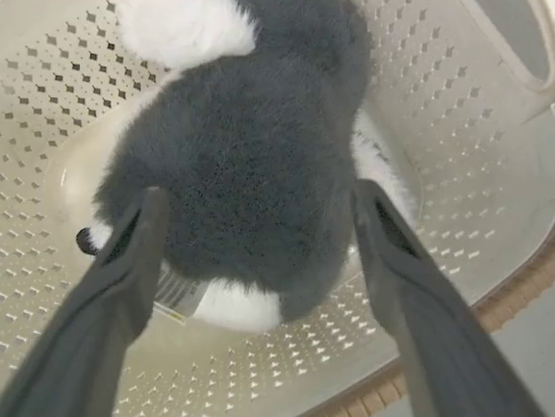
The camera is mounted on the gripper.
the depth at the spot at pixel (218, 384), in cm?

Approximately 24 centimetres.

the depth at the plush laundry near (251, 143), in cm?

Approximately 21 centimetres.

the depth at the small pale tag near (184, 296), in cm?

Approximately 21 centimetres.

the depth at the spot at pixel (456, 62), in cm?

Approximately 26 centimetres.

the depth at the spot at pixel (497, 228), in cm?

Approximately 24 centimetres.

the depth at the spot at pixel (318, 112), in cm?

Approximately 23 centimetres.

